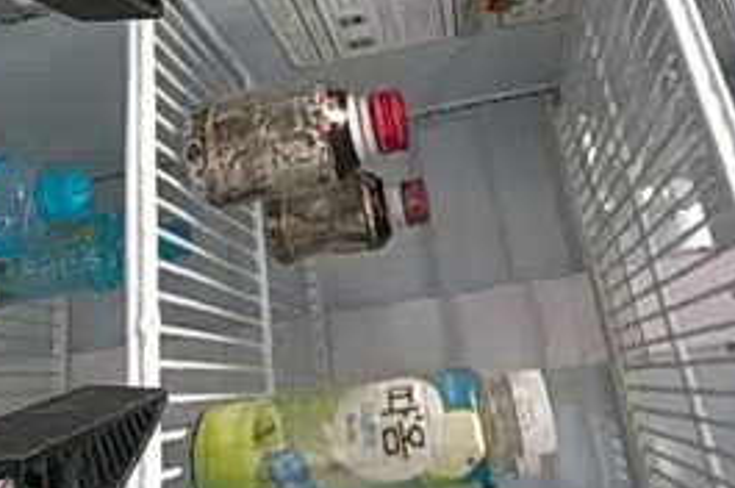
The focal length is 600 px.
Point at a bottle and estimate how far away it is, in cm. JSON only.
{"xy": [278, 142], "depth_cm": 33.9}
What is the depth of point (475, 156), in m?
0.640
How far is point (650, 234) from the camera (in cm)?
39.1
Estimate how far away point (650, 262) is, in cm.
39.9
